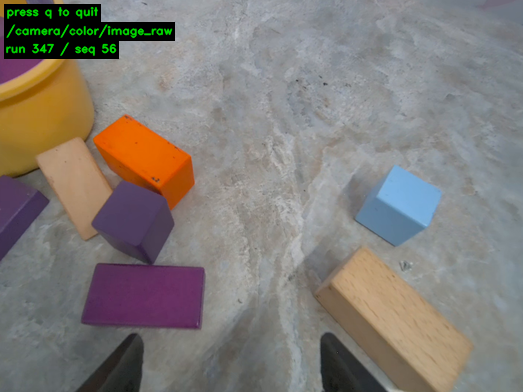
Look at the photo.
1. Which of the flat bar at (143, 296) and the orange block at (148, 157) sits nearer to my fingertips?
The flat bar
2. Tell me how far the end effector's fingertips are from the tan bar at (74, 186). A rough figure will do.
~13 cm
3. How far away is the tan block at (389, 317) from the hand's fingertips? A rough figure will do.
~7 cm
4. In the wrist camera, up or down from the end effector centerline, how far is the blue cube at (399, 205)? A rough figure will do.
Up: 2 cm
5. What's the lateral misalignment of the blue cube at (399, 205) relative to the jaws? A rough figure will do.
Right: 10 cm
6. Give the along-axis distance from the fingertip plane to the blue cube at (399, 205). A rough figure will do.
~6 cm
